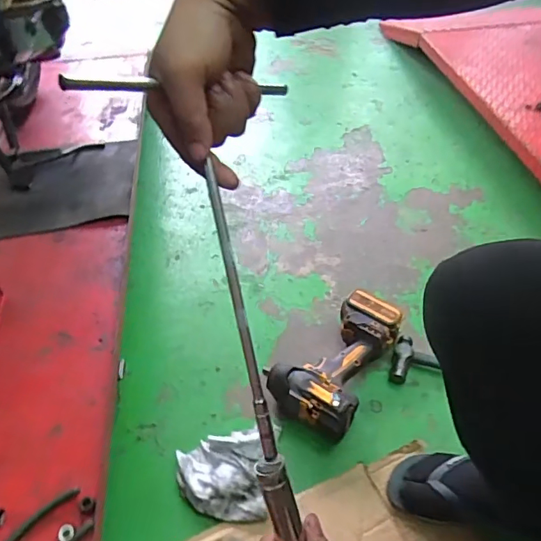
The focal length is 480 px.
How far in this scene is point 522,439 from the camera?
57.1cm

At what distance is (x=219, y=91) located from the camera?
37.0cm

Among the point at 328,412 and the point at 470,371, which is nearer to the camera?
the point at 470,371

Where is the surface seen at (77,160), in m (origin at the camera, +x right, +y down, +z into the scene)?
(-0.465, -0.267, 1.184)

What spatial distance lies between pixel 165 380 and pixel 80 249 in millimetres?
306

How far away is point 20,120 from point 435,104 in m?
1.28

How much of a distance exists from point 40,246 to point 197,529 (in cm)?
60.3

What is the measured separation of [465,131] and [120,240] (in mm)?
1119

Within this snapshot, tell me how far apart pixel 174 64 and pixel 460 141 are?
1.32 meters

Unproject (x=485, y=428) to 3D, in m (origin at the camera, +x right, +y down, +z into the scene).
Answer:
(0.263, 0.193, 0.580)

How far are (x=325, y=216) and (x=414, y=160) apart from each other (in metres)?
0.36

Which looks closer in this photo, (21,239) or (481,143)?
(21,239)

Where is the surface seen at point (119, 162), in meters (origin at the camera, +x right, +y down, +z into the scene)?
(-0.378, -0.271, 1.228)

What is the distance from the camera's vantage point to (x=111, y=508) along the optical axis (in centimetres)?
78.0

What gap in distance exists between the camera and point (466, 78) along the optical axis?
4.684 ft

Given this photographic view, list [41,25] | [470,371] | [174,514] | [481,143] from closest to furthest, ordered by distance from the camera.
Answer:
[470,371] → [174,514] → [41,25] → [481,143]

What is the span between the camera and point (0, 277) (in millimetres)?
894

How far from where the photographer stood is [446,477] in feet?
2.31

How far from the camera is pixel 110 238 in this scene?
0.97 metres

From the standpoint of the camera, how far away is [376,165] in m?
1.36

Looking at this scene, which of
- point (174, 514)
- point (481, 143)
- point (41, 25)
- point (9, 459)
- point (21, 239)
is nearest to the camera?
point (9, 459)

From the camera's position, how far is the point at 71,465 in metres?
0.66

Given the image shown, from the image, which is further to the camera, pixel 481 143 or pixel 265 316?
pixel 481 143
